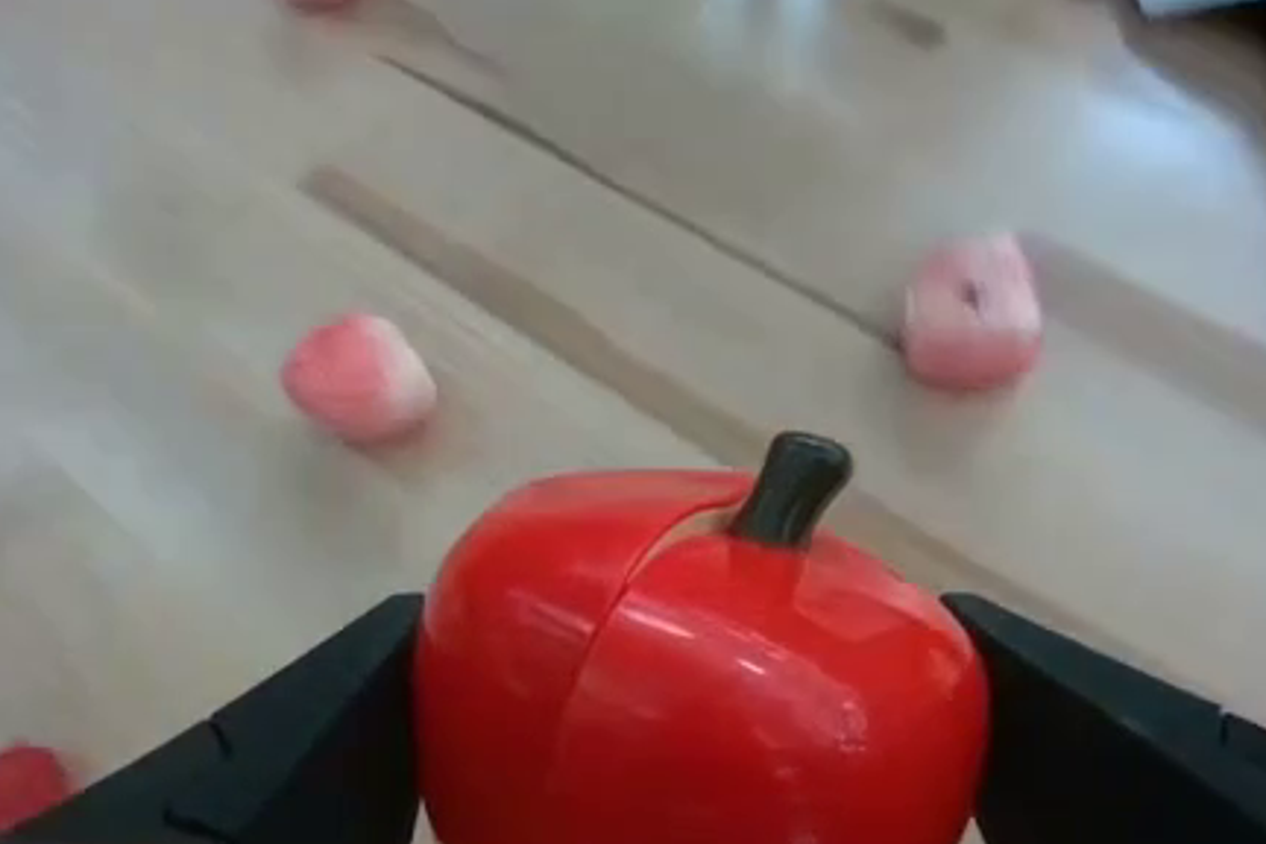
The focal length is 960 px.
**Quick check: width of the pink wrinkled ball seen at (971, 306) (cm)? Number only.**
2.6

